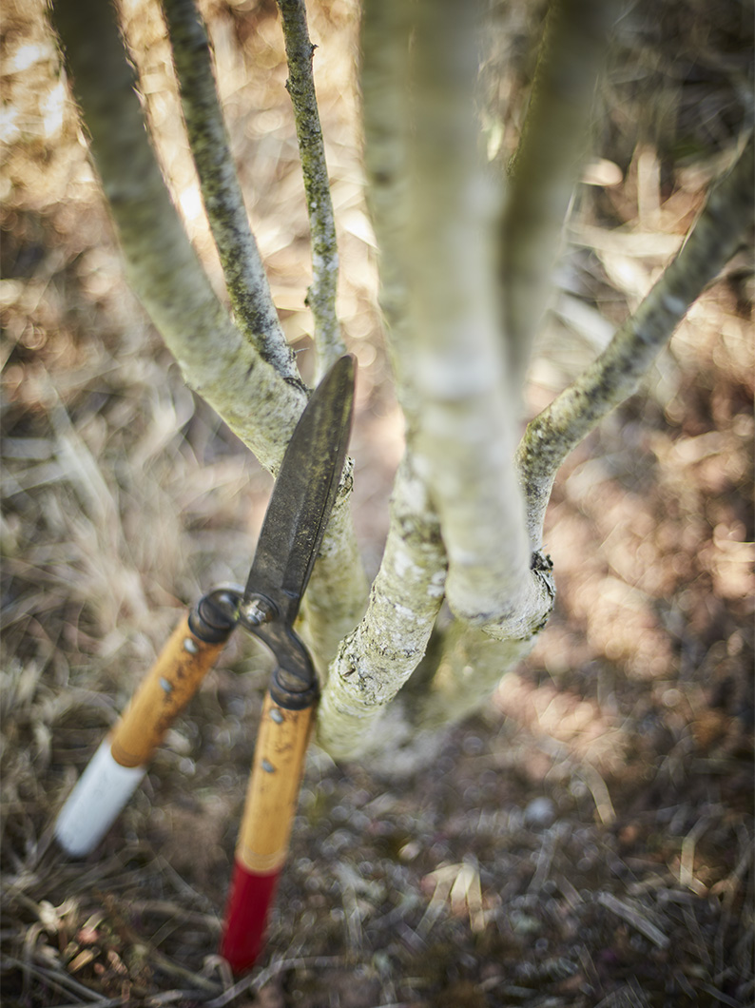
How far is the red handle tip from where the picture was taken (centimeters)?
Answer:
Around 52.5 centimeters.
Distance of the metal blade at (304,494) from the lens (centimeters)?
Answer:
Around 40.5 centimeters.
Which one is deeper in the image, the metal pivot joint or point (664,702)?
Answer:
Point (664,702).
